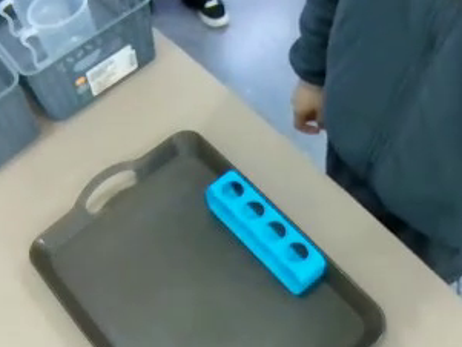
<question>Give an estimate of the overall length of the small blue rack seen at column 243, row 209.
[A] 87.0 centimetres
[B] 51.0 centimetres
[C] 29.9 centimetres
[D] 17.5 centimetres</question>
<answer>[D] 17.5 centimetres</answer>
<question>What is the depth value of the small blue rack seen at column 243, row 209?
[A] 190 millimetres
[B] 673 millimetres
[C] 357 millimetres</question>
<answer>[B] 673 millimetres</answer>
